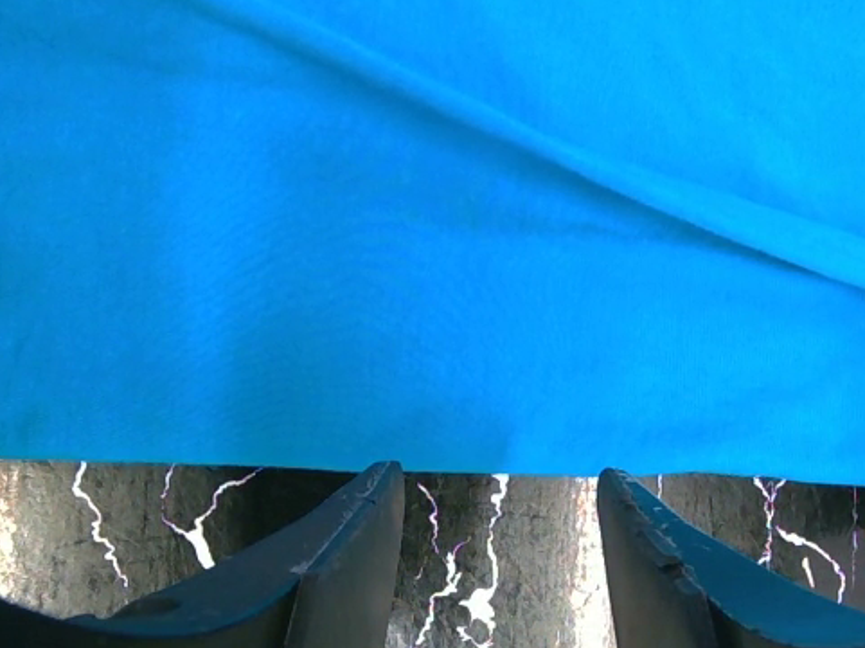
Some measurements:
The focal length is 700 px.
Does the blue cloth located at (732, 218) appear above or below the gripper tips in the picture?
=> Above.
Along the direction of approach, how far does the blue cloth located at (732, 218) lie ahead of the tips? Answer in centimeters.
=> 11.2 cm.
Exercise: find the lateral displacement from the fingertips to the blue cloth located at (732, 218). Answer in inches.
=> Right: 2.9 in.
